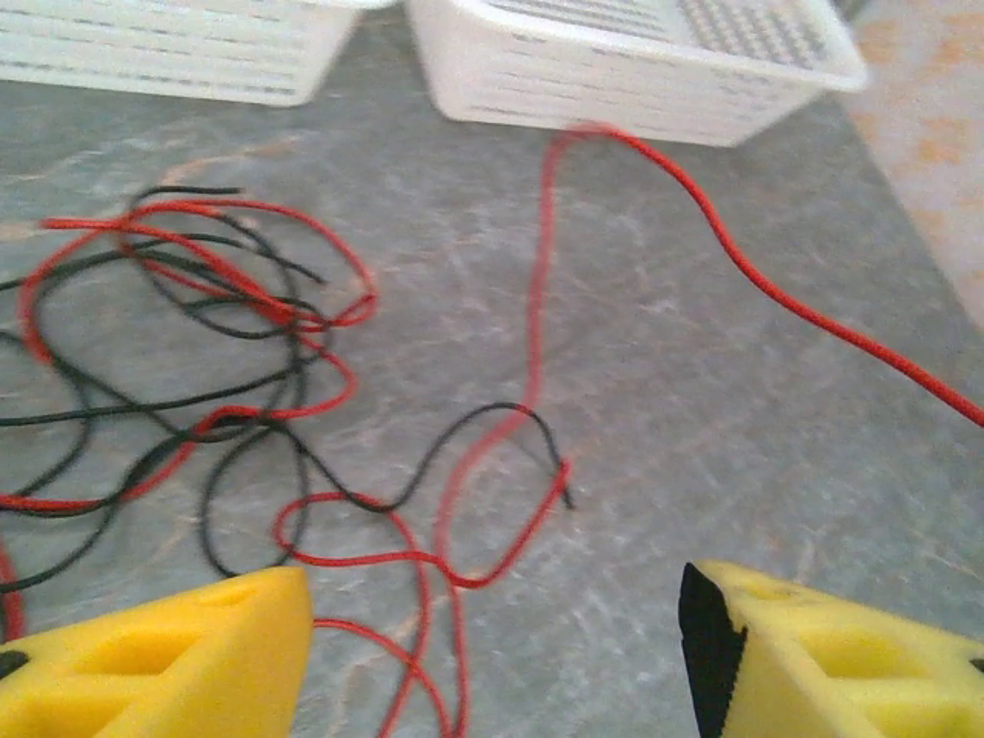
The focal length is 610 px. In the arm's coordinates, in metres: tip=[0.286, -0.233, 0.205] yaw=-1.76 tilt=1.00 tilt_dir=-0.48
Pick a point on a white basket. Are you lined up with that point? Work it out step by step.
White basket: pixel (709, 73)
Spot straight below the gripper: (315, 655)
Error right in the picture: about 0.192 m
Error up in the picture: about 0.336 m
Picture right, in the arm's axes = (cos(yaw), sin(yaw)) = (cos(-1.76), sin(-1.76)) = (-0.188, -0.982)
Picture up, in the arm's axes = (-sin(yaw), cos(yaw)) = (0.982, -0.188)
Move = error right * picture right + error up * picture up = 0.192 * (-0.188, -0.982) + 0.336 * (0.982, -0.188) = (0.294, -0.252) m
Target = tip + move = (0.286, -0.233) + (0.294, -0.252) = (0.580, -0.485) m
Distance to move = sqrt(0.294^2 + (-0.252)^2) = 0.387 m
Lined up (within 0.02 m)? 0.387 >= 0.02, so no
